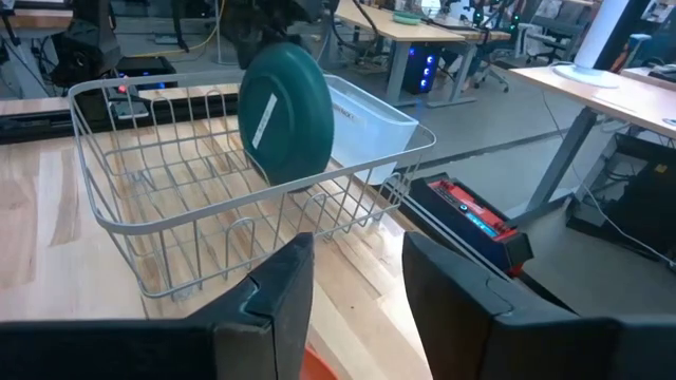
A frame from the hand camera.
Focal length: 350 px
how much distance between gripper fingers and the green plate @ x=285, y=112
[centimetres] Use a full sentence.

The gap from the gripper tips to the green plate @ x=285, y=112 is around 31.0 centimeters.

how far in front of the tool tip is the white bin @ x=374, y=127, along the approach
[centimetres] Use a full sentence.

The along-axis distance from the fingertips to the white bin works out to 35.1 centimeters.

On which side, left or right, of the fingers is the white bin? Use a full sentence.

Relative to the end effector, the white bin falls on the right.

